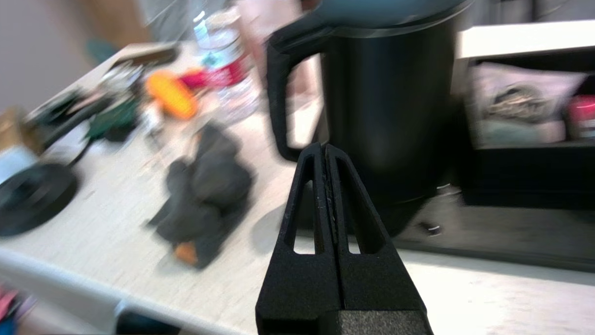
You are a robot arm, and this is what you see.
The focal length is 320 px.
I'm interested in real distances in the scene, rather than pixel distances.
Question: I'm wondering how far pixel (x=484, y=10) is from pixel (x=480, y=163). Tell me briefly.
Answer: Best guess: 54.5 inches.

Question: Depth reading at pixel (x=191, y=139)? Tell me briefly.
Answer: 19.5 inches, roughly.

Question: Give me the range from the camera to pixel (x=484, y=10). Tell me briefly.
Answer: It's 53.2 inches away.

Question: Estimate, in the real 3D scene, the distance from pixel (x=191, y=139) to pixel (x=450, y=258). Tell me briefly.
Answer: About 15.3 inches.

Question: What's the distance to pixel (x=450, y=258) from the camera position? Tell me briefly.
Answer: Close to 11.4 inches.

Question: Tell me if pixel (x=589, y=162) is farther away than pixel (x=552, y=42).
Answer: No

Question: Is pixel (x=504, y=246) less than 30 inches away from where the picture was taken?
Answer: Yes

